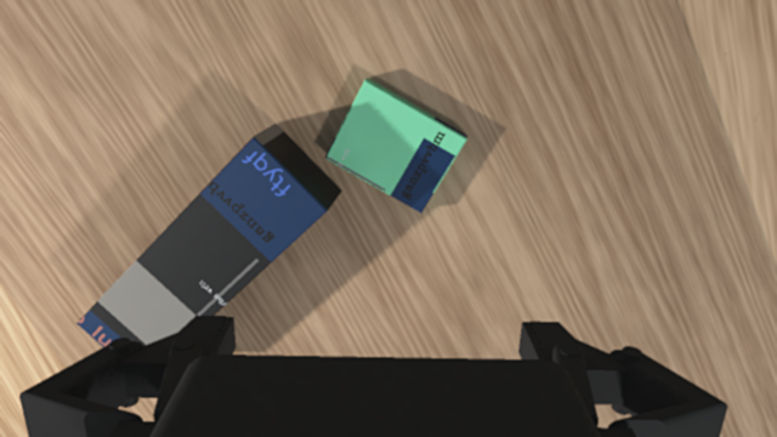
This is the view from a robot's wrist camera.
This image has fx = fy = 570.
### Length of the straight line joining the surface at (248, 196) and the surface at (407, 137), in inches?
About 4 in.

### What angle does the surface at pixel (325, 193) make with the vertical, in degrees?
About 0°.

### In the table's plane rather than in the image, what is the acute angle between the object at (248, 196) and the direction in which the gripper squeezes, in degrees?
About 46°.

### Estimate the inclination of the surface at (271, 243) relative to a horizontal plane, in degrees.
About 0°.

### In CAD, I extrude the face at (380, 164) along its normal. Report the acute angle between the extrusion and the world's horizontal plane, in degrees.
About 90°.

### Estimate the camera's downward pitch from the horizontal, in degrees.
About 68°.

